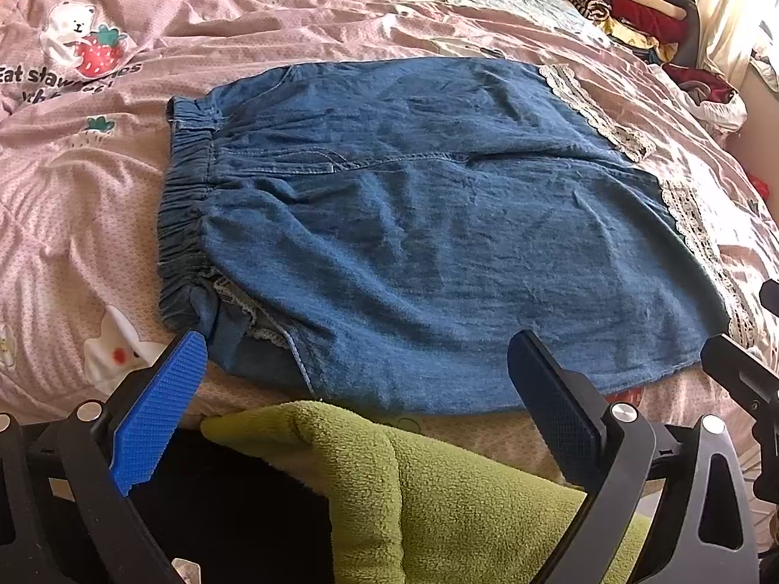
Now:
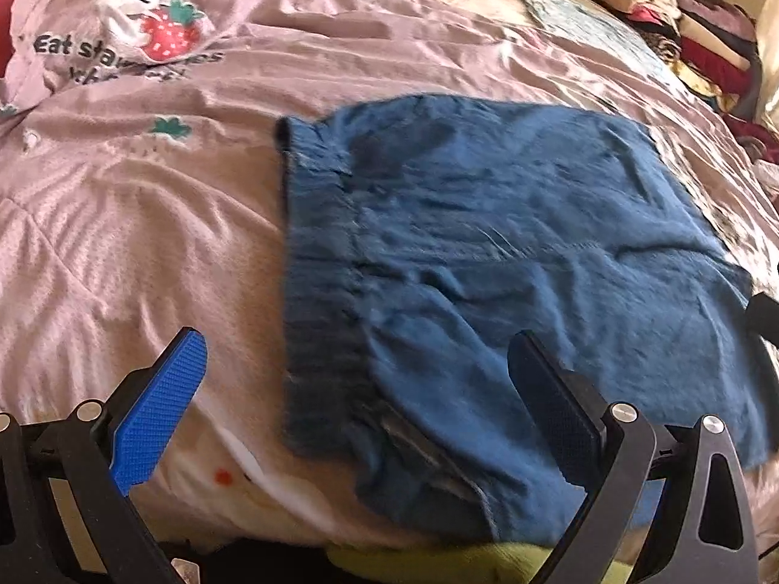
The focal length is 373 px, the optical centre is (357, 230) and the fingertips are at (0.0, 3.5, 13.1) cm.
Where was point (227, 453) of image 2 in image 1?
[120, 332]
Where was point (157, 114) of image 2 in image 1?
[89, 116]
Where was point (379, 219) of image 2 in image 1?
[232, 153]
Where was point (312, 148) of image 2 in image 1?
[191, 115]
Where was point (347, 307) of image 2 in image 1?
[195, 208]
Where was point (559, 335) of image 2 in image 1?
[384, 221]
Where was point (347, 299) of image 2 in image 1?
[195, 203]
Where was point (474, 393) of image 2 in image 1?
[284, 257]
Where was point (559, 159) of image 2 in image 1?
[416, 96]
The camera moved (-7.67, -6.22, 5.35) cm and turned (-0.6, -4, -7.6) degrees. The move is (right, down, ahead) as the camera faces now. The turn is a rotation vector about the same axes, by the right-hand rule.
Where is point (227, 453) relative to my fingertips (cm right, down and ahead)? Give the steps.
Match in image 1: (120, 332)
Lens distortion: too large to triangulate
Depth by eye ≈ 14.3 cm
Right of the camera ≈ -6.0 cm
Down from the camera ≈ 10.4 cm
From the fingertips = (right, down, depth) - fingertips = (-6.0, 10.4, 14.3) - (0.0, 3.5, 13.1) = (-6.0, 6.9, 1.2) cm
Between the fingers? no
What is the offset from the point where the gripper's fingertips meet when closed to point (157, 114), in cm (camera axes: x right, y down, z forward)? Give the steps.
Match in image 1: (89, 116)
Lens distortion: too large to triangulate
Depth by eye ≈ 27.5 cm
Right of the camera ≈ -17.1 cm
Down from the camera ≈ -9.9 cm
From the fingertips = (right, down, depth) - fingertips = (-17.1, -9.9, 27.5) - (0.0, 3.5, 13.1) = (-17.1, -13.4, 14.4) cm
Between the fingers? no
